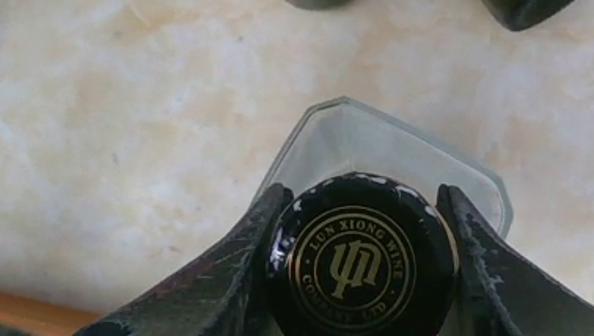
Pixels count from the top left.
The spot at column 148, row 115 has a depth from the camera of 45.5 cm.
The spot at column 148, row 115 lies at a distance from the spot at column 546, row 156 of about 25.2 cm.
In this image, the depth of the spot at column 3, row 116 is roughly 48.5 cm.
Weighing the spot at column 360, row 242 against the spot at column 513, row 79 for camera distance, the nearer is the spot at column 360, row 242.
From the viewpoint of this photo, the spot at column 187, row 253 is 43.8 cm away.
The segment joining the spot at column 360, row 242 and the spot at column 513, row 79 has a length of 31.1 cm.
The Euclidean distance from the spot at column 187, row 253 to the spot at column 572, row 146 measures 24.2 cm.
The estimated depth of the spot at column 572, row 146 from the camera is 37.8 cm.
